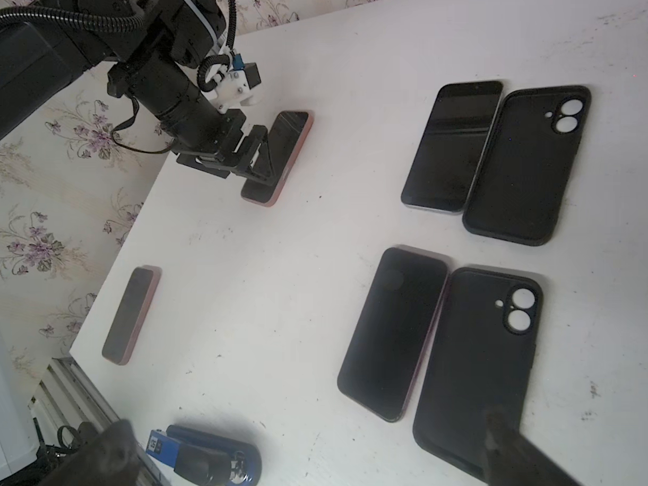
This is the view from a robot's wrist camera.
- To get the black case at 523,173 out of the picture by the shortest sideways route, do I slide it left or right?
- right
- To grab the black case at 523,173, should the gripper move toward the left or right side of the image?
- right
- If someone said the camera shows the bare black slab phone at 403,298 on the gripper's left, would you disagree or agree?
- disagree
